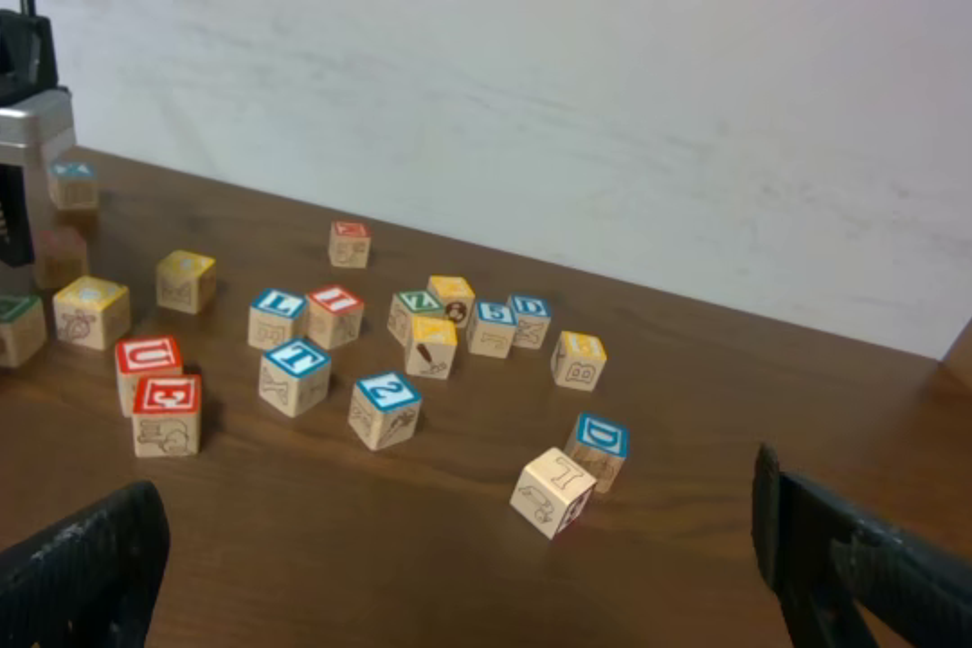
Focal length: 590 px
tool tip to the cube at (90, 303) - 33 cm.
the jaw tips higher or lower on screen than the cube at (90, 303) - Lower.
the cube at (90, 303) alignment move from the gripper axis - Left: 22 cm, then down: 6 cm.
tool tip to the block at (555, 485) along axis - 17 cm.
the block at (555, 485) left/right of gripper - Right.
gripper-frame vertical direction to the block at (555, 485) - Down.
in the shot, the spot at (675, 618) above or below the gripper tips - Below.
